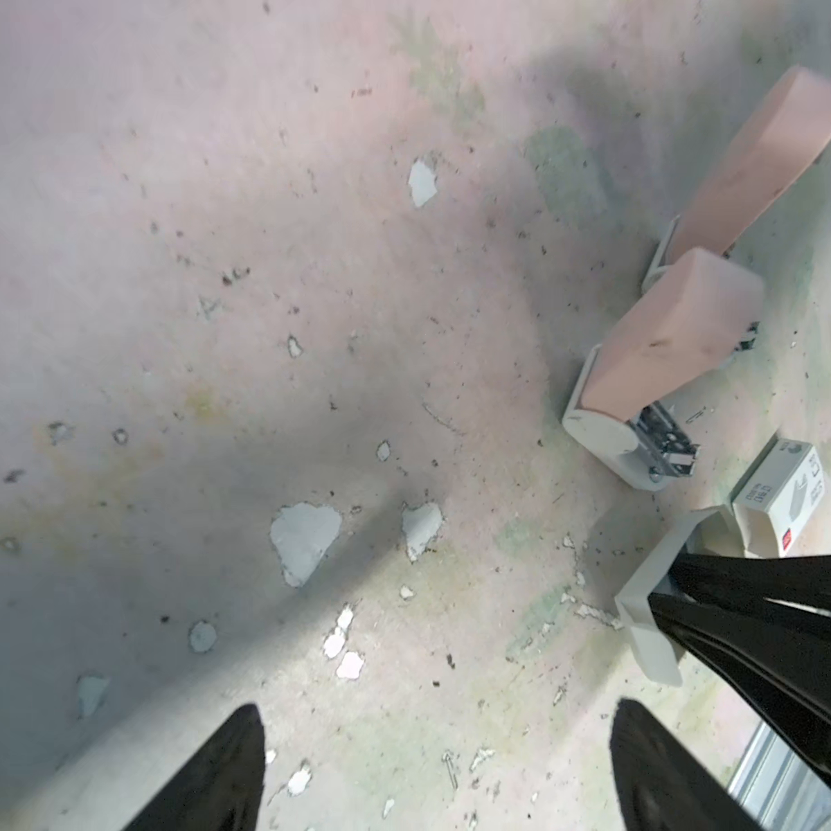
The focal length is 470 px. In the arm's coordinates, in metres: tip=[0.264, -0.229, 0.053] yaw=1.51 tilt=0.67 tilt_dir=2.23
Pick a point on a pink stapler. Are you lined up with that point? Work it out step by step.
Pink stapler: pixel (695, 316)
Spot straight below the gripper: (350, 641)
Gap right in the image ≈ 0.054 m
Gap up in the image ≈ 0.077 m
Image right, in the arm's axes = (cos(yaw), sin(yaw)) = (cos(1.51), sin(1.51)) = (0.061, 0.998)
Image up, in the arm's axes = (-sin(yaw), cos(yaw)) = (-0.998, 0.061)
Move = gap right × image right + gap up × image up = 0.054 × (0.061, 0.998) + 0.077 × (-0.998, 0.061) = (-0.074, 0.059) m
New position = tip + move = (0.264, -0.229) + (-0.074, 0.059) = (0.190, -0.170) m
Distance to move = √((-0.074)² + 0.059²) = 0.095 m
Lined up (within 0.02 m)? 0.095 ≥ 0.02, so no
